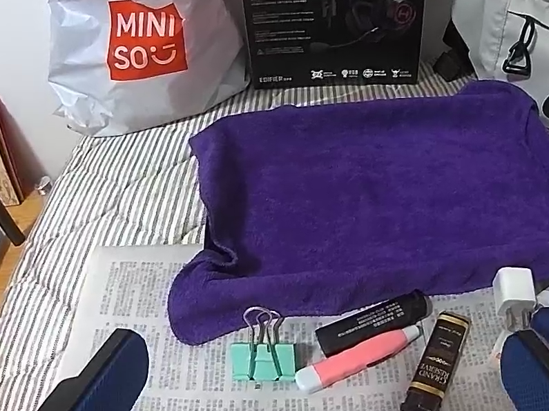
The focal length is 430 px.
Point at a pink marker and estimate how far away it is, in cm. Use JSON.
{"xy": [318, 376], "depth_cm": 25.4}
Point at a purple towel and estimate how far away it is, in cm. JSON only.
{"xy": [337, 207], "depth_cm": 36.5}
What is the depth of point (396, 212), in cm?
35.8
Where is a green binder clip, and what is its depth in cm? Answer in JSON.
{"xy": [256, 360], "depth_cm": 26.0}
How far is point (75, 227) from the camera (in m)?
0.369
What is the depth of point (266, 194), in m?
0.379
